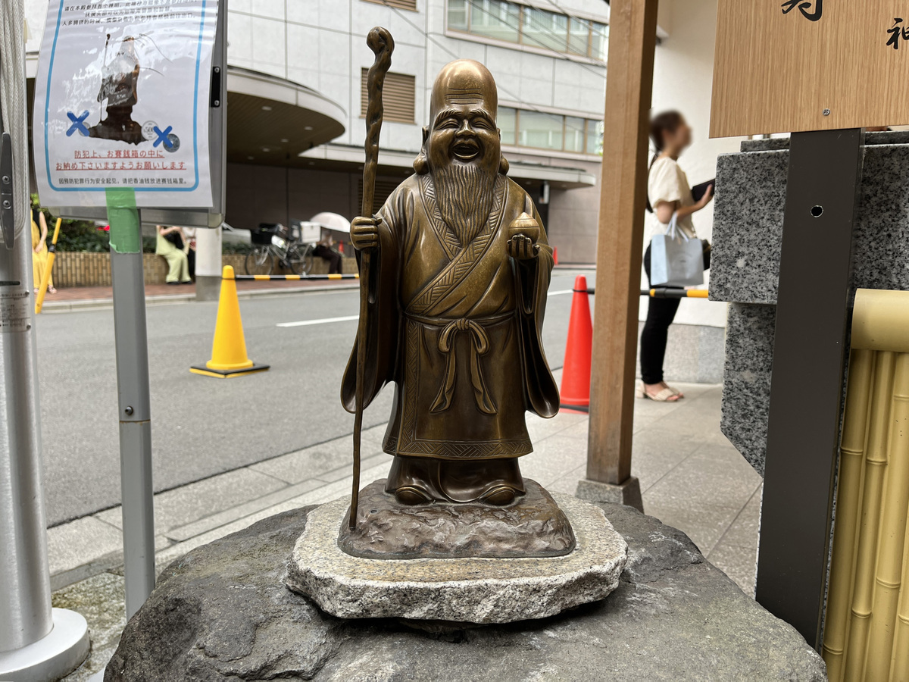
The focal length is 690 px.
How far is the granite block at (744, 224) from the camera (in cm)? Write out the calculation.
Endpoints: (753, 150), (741, 302)
Real size ≈ 39.3 cm
Apparent size = √((753 - 741)² + (302 - 150)²) = 152 px
Depth = focal length · real size / apparent size = 690 · 39.3 / 152 = 178.4 cm
